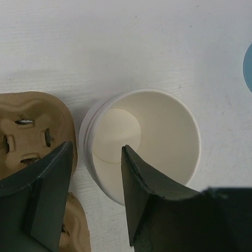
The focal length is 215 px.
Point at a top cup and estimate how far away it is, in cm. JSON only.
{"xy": [148, 137], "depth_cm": 21.6}
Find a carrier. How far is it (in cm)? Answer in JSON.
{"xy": [12, 132], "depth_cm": 24.5}
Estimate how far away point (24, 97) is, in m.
0.209
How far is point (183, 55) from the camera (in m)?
0.312
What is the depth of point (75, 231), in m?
0.230
